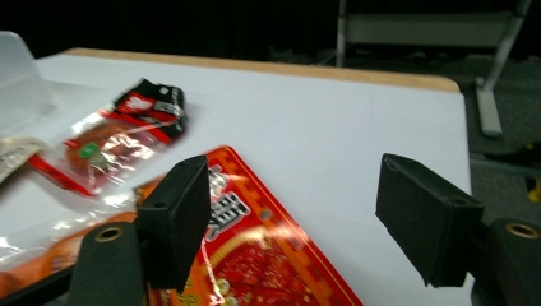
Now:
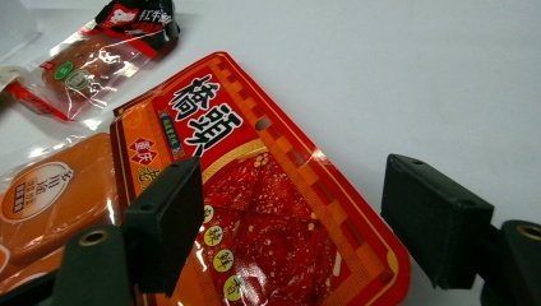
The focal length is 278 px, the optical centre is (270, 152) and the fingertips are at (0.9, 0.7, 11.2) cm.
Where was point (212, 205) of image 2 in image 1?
[227, 279]
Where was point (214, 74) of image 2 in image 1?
[223, 166]
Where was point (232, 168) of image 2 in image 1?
[244, 250]
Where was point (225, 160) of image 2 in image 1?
[237, 242]
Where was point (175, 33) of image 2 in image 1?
[185, 122]
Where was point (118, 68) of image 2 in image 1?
[135, 150]
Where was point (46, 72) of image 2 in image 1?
[71, 149]
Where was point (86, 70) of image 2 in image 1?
[108, 151]
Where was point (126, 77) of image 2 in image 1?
[144, 159]
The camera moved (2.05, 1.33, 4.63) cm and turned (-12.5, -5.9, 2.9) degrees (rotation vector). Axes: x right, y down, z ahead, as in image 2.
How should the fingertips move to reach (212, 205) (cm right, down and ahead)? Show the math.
Match in image 1: (227, 279)
Lens distortion: small
With the camera's turn undone = (227, 279) rotated by (12.5, 5.9, -2.9) degrees = (263, 212)
Shift in x = 263 - 212 = 51 px
Pixels from centre = 263 - 270 = -7 px
Depth = (focal length * move right - pixels from centre * move ahead) / shift = (278 * 2.05 - (-7) * 4.63) / 51 = (569.9 - (-32.41)) / 51 = 602.31 / 51 = 11.8 cm
Right of the camera = (x - centre x) * depth / focal length = (212 - 270) * 11.8 / 278 = -2.5 cm
Down from the camera = (y - centre y) * depth / focal length = (205 - 152) * 11.8 / 278 = 2.2 cm
Offset = (right, down, depth) - fingertips = (-2.5, 2.2, 11.8) - (0.9, 0.7, 11.2) = (-3.4, 1.5, 0.6) cm
Between the fingers? maybe
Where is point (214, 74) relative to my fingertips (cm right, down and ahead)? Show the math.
Match in image 1: (223, 166)
Lens distortion: small
With the camera's turn undone = (223, 166) rotated by (12.5, 5.9, -2.9) degrees = (251, 107)
Shift in x = 251 - 214 = 37 px
Pixels from centre = 251 - 270 = -19 px
Depth = (focal length * move right - pixels from centre * move ahead) / shift = (278 * 2.05 - (-19) * 4.63) / 37 = (569.9 - (-87.97)) / 37 = 657.87 / 37 = 17.8 cm
Right of the camera = (x - centre x) * depth / focal length = (214 - 270) * 17.8 / 278 = -3.6 cm
Down from the camera = (y - centre y) * depth / focal length = (74 - 152) * 17.8 / 278 = -5.0 cm
Offset = (right, down, depth) - fingertips = (-3.6, -5.0, 17.8) - (0.9, 0.7, 11.2) = (-4.5, -5.7, 6.6) cm
Between the fingers? no
